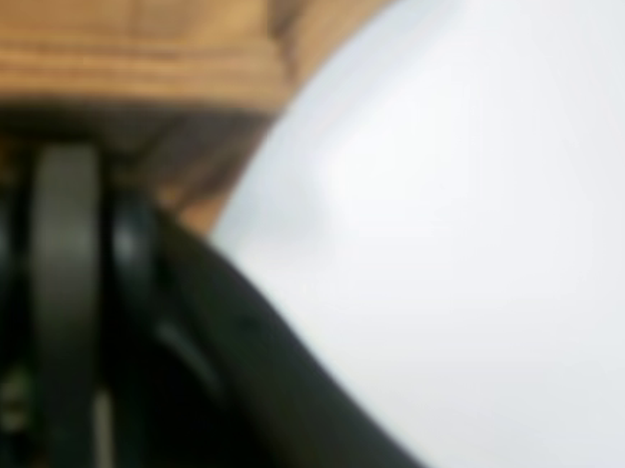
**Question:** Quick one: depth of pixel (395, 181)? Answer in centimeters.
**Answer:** 15 centimetres

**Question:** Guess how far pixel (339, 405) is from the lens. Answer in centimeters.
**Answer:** 7 centimetres

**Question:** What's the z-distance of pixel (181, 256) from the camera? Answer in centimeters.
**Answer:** 9 centimetres

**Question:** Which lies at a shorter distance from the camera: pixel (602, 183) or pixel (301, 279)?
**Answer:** Pixel (301, 279)

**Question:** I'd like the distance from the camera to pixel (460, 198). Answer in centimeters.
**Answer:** 15 centimetres

